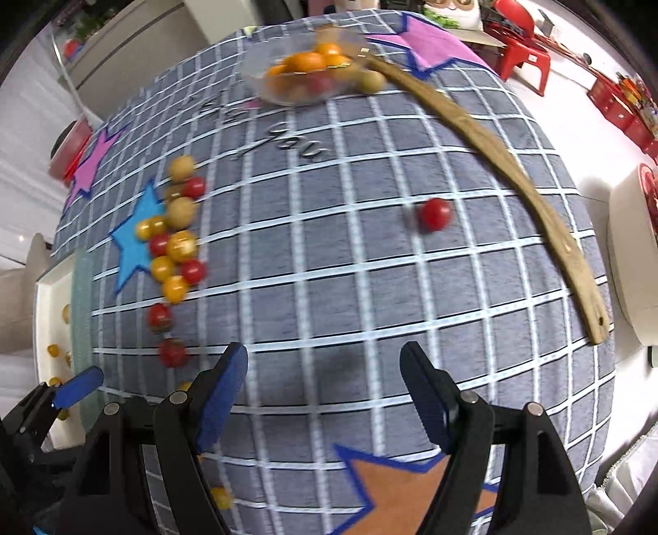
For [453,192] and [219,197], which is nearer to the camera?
[453,192]

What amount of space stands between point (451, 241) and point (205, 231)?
0.610 feet

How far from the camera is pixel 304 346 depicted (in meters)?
0.16

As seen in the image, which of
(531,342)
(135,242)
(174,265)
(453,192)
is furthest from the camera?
(135,242)

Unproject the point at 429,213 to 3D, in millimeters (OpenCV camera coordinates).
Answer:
(68, -43, 147)

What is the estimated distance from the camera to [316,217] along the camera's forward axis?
173 millimetres

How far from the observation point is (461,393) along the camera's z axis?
71mm

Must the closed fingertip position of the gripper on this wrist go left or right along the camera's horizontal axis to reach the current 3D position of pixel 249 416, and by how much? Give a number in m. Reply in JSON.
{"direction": "left", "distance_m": 0.052}

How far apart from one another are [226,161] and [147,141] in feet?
0.60

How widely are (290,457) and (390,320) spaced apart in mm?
115

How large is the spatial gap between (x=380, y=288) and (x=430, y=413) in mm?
92

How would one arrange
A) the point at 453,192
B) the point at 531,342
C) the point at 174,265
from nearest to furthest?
the point at 531,342, the point at 453,192, the point at 174,265

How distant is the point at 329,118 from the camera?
0.19m

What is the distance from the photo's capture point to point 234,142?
0.678 ft

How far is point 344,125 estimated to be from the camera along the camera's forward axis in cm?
18.8

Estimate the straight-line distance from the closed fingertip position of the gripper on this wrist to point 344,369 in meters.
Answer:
0.03

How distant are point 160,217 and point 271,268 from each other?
11.9 centimetres

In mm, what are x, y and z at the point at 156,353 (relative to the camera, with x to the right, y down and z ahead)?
(-142, 61, 175)

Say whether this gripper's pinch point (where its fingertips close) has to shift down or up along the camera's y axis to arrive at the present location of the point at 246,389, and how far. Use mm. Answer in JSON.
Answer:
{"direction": "down", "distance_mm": 37}

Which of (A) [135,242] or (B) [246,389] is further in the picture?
(A) [135,242]

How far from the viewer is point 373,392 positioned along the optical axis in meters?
0.14

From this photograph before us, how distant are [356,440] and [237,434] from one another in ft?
0.28

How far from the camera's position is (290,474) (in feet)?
0.45

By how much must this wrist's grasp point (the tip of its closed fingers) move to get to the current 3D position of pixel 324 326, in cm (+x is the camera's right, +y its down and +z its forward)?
(0.0, -0.8, 2.7)

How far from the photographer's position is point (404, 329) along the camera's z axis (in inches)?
5.82

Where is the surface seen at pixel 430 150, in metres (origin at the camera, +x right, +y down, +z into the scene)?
(0.086, -0.105, 0.169)
